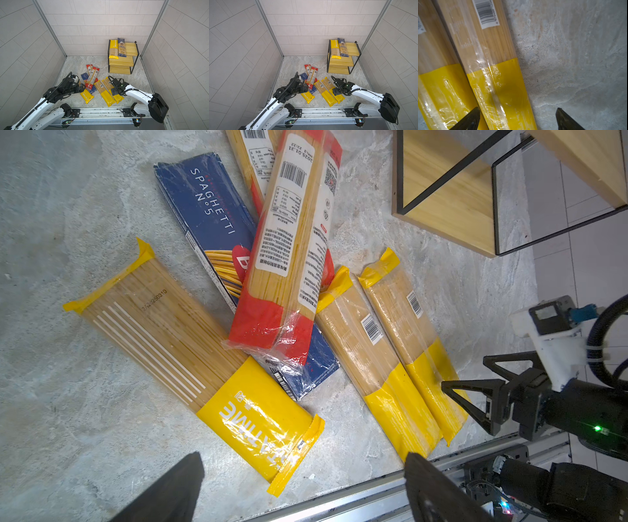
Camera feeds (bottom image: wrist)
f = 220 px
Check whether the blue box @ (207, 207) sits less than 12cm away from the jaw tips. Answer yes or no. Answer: No.
